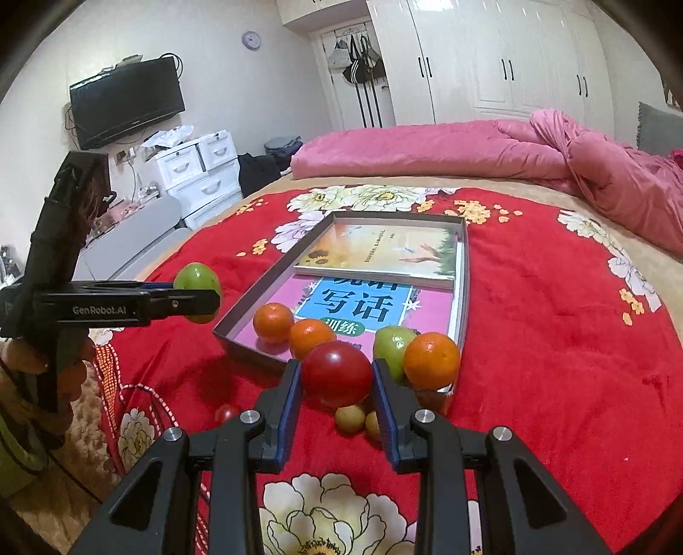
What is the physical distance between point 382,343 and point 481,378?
0.087 metres

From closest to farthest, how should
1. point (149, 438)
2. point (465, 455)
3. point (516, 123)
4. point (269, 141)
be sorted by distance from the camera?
1. point (465, 455)
2. point (149, 438)
3. point (516, 123)
4. point (269, 141)

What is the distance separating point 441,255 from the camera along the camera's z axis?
0.310m

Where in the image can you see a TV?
[126,100]

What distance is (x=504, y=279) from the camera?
0.843 ft

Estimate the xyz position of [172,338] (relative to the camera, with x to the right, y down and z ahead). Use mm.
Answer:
(-219, 53, 291)

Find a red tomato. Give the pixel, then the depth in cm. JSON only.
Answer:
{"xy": [337, 374], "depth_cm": 10.1}

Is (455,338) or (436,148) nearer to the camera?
(455,338)

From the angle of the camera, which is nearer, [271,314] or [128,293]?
[128,293]

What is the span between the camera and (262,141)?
2.028m

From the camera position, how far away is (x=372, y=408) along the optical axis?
0.180 meters

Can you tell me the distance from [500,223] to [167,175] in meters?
1.457

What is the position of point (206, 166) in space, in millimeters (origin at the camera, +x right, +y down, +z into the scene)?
(-772, -770, 1248)

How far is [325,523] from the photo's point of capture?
0.404 feet

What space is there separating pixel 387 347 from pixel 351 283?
13.9 cm

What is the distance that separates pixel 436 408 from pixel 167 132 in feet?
5.548

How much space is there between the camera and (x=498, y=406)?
0.510 feet

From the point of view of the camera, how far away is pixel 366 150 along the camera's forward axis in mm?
722

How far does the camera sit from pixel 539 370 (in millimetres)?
166

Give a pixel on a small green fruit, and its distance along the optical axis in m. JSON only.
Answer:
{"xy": [391, 346], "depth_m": 0.182}
